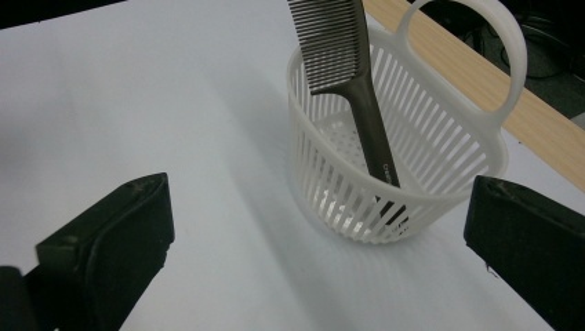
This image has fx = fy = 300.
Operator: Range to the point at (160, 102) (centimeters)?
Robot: Somewhere near 30 cm.
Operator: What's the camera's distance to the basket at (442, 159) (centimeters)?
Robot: About 21 cm.
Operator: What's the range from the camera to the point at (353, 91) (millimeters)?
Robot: About 199 mm.
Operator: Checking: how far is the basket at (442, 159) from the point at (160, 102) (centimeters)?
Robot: Approximately 26 cm.
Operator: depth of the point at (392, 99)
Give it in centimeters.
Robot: Its depth is about 24 cm.
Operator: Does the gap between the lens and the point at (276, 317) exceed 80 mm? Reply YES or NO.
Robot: YES
